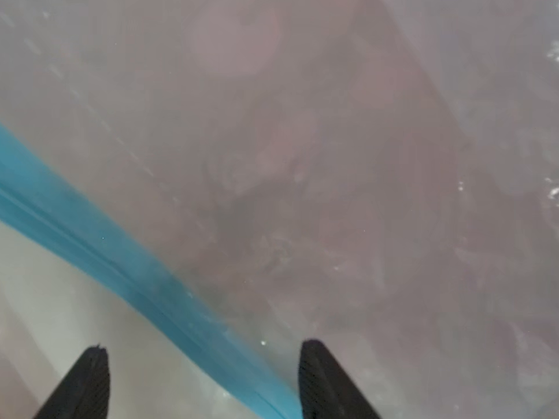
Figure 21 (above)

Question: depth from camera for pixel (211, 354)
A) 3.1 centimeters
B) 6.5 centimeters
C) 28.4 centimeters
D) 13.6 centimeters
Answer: D

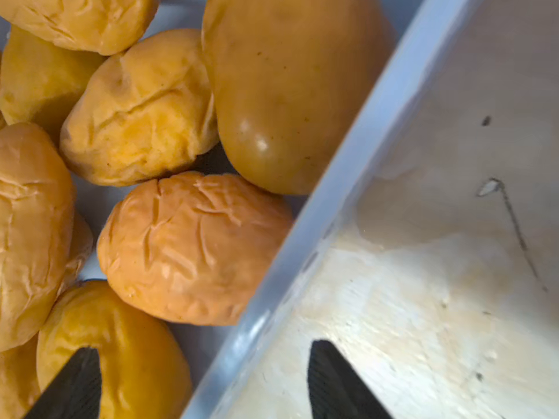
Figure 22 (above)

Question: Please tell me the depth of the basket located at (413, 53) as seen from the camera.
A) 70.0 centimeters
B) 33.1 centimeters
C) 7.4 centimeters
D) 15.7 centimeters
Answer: C

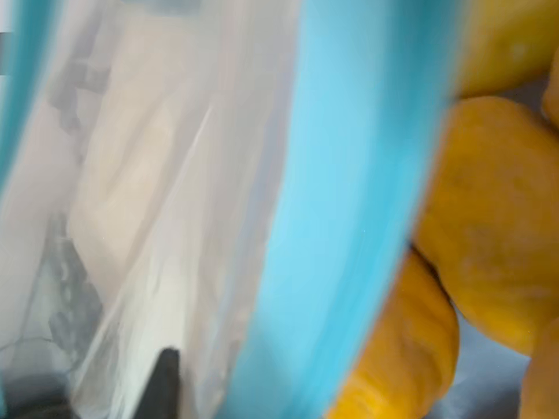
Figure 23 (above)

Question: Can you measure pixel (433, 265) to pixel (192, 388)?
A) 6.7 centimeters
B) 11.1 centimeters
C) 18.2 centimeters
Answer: B

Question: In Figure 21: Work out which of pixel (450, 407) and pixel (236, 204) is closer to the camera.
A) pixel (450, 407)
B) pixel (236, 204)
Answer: B

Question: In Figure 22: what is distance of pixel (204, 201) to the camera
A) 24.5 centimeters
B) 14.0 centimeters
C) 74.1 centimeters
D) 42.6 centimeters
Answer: B

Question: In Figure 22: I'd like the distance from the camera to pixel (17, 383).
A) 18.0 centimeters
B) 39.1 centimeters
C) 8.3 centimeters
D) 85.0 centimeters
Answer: A

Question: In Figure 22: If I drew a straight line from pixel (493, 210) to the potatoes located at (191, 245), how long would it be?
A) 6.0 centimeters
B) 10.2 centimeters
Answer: B

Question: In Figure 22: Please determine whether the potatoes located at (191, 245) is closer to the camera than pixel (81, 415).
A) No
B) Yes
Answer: A

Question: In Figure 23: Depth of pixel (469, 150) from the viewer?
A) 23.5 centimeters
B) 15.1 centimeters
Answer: B

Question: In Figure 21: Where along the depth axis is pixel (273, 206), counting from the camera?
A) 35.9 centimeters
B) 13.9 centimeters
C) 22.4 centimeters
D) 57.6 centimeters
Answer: B

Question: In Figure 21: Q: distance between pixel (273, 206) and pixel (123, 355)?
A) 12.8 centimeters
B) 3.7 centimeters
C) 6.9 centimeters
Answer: C

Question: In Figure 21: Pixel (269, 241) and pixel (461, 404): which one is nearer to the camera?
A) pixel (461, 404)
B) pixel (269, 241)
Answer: B

